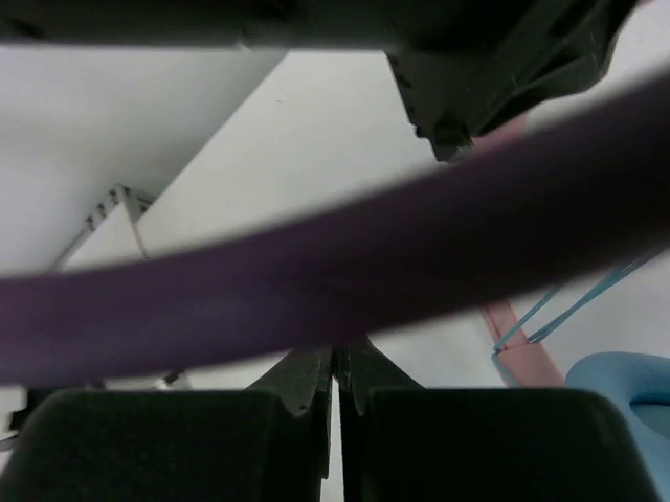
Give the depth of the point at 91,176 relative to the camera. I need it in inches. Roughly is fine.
About 24 inches.
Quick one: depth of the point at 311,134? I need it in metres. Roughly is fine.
Maybe 0.45 metres.
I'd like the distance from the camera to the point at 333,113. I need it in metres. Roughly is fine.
Roughly 0.44 metres.
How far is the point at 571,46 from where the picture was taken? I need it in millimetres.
The point at 571,46 sits about 136 millimetres away.
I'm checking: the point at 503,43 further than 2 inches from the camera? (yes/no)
yes
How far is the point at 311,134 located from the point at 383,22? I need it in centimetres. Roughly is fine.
roughly 37 centimetres
